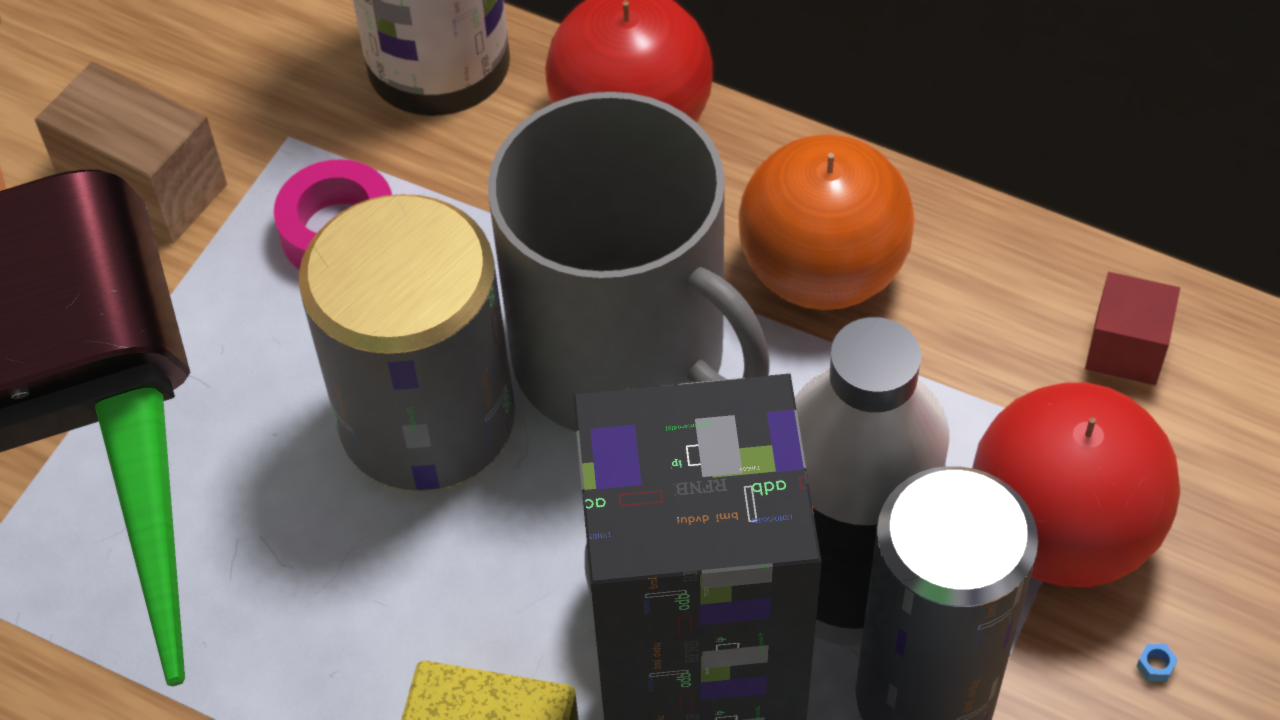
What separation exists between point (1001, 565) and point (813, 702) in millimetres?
146

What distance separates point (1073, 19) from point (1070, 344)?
14.66 inches

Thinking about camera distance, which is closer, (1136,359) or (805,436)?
(805,436)

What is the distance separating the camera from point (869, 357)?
0.706m

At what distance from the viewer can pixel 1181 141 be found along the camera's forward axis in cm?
124.8

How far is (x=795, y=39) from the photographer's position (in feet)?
4.421

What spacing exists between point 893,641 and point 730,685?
0.081 m

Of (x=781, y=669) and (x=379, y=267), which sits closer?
(x=781, y=669)

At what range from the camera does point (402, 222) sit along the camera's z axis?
807mm

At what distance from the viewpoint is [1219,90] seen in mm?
1201

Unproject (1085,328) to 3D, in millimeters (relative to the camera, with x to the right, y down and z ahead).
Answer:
(191, -13, 905)

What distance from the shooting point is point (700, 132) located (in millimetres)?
823

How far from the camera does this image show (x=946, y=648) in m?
0.713

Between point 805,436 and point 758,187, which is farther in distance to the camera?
point 758,187

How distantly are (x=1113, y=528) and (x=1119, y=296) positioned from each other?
0.131 m

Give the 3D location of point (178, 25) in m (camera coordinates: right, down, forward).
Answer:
(-0.222, -0.161, 1.017)

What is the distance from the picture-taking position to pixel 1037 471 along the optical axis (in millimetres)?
787

